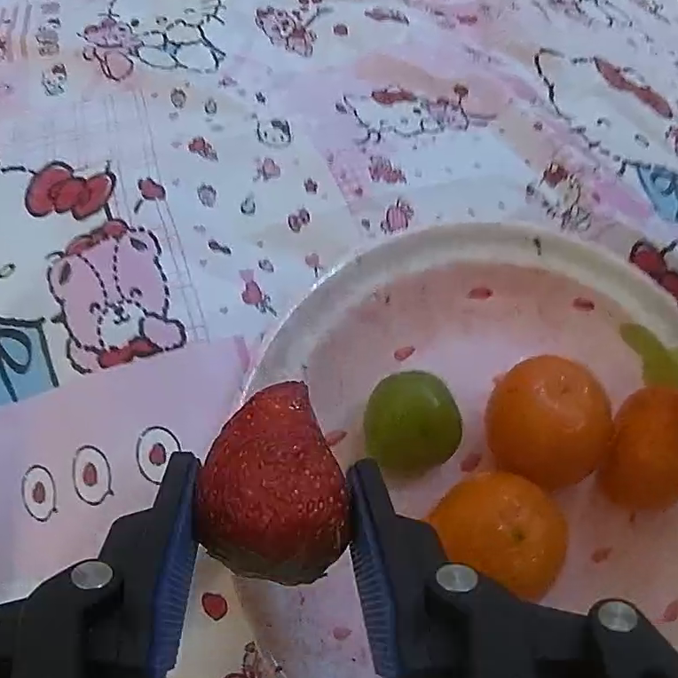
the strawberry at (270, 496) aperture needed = 3 cm
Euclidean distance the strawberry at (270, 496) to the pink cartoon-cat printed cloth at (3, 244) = 17 cm
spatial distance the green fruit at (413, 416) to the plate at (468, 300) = 6 cm
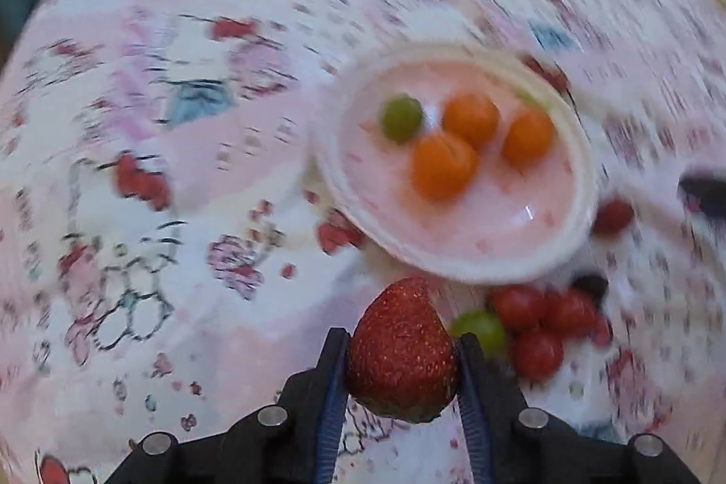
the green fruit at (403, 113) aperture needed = 3 cm
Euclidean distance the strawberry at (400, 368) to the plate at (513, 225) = 18 cm
